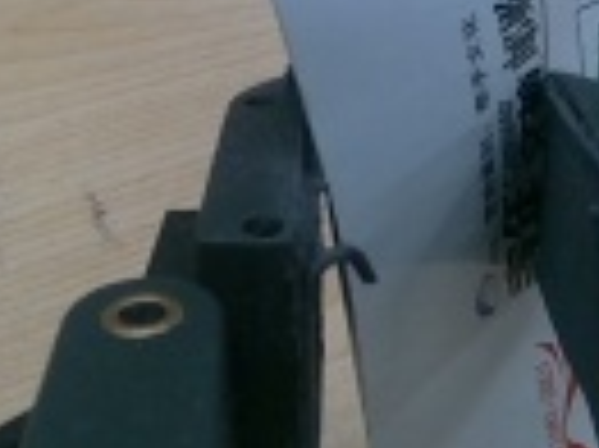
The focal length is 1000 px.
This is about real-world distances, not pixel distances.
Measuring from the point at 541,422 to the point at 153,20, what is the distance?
0.16 meters

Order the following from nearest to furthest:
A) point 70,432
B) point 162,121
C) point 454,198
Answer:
point 70,432 < point 454,198 < point 162,121

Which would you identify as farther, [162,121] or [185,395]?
[162,121]

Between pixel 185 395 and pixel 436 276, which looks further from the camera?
pixel 436 276

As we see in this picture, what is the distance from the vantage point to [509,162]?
10.2 cm

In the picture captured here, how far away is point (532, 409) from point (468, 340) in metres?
0.02

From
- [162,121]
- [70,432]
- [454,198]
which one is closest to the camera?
[70,432]

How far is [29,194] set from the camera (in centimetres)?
21.0

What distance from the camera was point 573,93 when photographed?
0.10 meters

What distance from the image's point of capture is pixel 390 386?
0.10m

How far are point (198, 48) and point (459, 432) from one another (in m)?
0.15

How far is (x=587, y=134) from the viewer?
0.09 meters

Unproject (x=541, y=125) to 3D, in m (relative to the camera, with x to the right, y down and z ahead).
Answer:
(0.025, -0.010, 0.102)

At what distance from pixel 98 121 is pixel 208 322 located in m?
0.16

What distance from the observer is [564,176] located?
94 millimetres

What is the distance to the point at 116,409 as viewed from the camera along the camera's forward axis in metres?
0.06

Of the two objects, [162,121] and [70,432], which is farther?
[162,121]

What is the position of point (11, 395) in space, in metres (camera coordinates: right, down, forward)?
(-0.051, 0.030, 0.184)

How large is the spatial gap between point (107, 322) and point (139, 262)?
0.429 ft

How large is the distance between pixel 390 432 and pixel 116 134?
13.2 centimetres

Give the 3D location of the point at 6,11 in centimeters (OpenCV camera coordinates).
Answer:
(-7.2, -5.3, 24.3)

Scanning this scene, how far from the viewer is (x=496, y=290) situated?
0.353 feet

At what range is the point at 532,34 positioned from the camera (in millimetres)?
97
